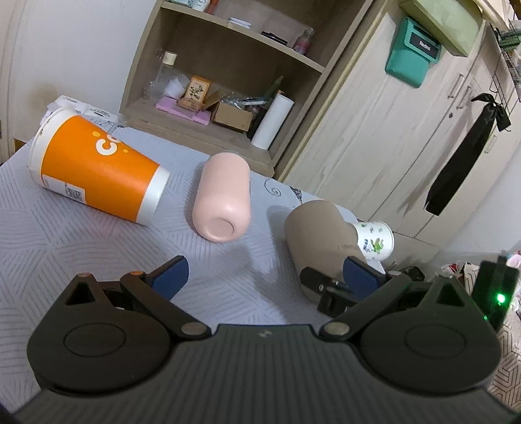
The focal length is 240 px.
will need to grip the pink cup at (222,199), how wide is it
(A) 5.7 cm
(B) 3.6 cm
A
Give me the range from the camera to the grey patterned table at (65,248).
(A) 15.4 cm
(B) 23.0 cm
A
Give an estimate of the distance between the pink cup at (222,199) and the orange cup at (98,169).
(A) 24.3 cm
(B) 49.7 cm
(C) 11.9 cm
(D) 101.5 cm
C
What is the depth value of the orange cup at (98,169)?
(A) 16.9 cm
(B) 8.2 cm
(C) 35.0 cm
(D) 72.4 cm
A
In this picture, how far from the camera is the pink cup at (222,199)?
(A) 22.9 cm
(B) 65.9 cm
(C) 38.8 cm
A
